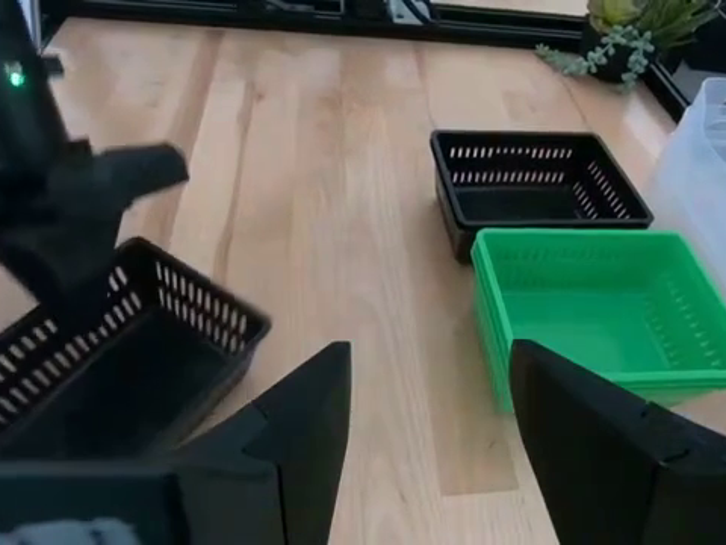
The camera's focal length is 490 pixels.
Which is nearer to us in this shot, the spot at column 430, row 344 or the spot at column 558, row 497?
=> The spot at column 558, row 497.
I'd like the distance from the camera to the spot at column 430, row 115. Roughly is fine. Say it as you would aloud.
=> Fifty-two centimetres.
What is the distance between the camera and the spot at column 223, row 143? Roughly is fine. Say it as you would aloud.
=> Forty-seven centimetres.
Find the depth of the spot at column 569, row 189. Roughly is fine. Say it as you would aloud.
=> Forty-five centimetres.
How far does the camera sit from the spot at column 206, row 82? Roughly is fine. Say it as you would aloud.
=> Fifty-three centimetres.
